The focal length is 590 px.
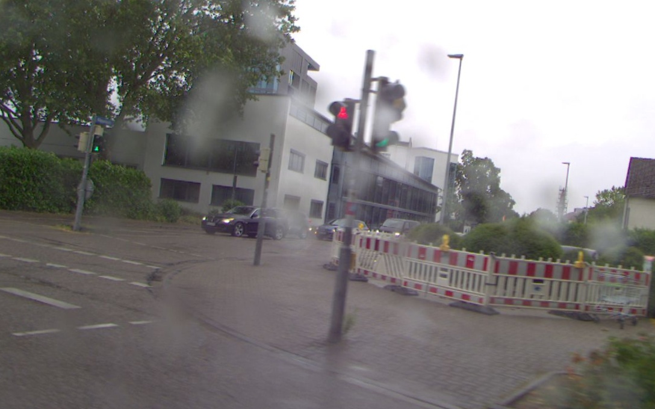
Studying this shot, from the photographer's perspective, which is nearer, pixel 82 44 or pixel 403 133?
pixel 403 133

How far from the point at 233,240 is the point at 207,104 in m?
10.5

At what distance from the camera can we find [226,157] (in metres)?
63.0

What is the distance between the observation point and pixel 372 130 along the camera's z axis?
6.93 meters

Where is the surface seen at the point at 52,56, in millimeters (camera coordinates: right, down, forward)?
(-12244, -6347, 27515)

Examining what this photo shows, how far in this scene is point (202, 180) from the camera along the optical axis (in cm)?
4582

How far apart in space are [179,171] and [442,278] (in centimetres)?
3354

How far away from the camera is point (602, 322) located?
37.4 ft

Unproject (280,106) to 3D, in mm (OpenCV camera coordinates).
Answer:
(-3373, -6954, 44161)

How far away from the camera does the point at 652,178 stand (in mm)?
49918

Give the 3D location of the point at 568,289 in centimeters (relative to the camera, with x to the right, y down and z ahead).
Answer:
(472, 160, 1133)

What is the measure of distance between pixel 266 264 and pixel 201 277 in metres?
4.24

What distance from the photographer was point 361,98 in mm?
7200

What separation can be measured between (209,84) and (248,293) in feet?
69.5

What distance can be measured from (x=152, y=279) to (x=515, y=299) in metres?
8.11

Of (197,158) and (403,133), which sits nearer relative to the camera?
(403,133)

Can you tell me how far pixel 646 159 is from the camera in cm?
5346

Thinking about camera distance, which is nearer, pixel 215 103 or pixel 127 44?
pixel 215 103

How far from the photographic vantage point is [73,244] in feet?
50.1

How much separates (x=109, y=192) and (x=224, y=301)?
71.0 ft

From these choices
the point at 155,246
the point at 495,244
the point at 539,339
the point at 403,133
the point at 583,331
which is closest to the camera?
the point at 403,133

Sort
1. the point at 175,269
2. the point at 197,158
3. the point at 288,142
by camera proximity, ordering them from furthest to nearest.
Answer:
1. the point at 197,158
2. the point at 288,142
3. the point at 175,269

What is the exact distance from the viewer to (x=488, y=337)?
28.2 ft
